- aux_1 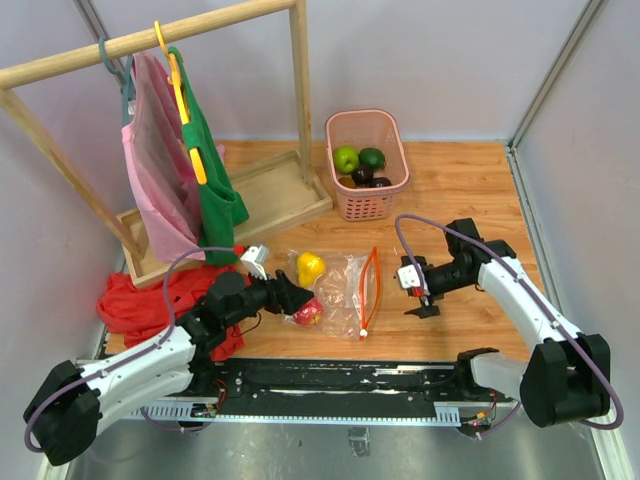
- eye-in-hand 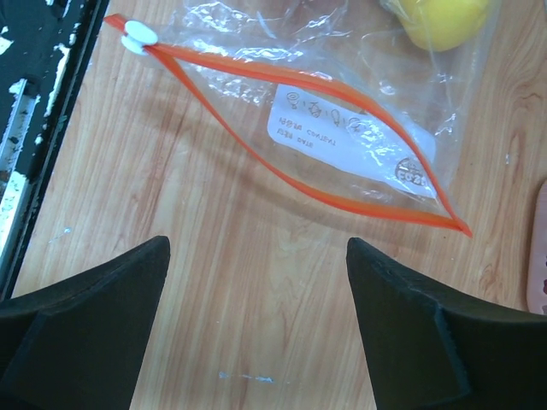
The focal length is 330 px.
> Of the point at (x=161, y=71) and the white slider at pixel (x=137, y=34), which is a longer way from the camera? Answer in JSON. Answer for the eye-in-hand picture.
{"value": "point at (x=161, y=71)"}
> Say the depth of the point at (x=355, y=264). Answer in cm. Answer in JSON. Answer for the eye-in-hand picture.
{"value_cm": 13.7}
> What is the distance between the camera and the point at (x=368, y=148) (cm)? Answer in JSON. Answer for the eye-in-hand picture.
{"value_cm": 26.3}
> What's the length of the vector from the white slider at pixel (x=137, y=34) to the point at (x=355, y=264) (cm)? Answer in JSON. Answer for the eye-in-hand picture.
{"value_cm": 14.9}
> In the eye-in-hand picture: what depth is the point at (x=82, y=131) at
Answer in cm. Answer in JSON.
{"value_cm": 22.0}
